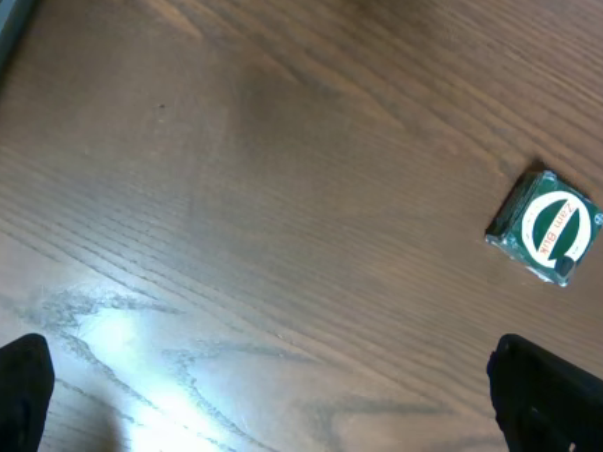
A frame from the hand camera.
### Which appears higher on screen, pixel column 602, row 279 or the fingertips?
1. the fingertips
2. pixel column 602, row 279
2

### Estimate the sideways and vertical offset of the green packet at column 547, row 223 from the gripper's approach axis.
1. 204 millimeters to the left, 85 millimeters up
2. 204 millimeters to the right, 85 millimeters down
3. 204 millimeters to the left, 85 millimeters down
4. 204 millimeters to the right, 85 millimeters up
2

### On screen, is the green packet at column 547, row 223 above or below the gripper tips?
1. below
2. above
2

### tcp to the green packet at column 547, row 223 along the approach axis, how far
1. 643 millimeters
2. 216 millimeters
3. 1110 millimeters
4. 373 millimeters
2

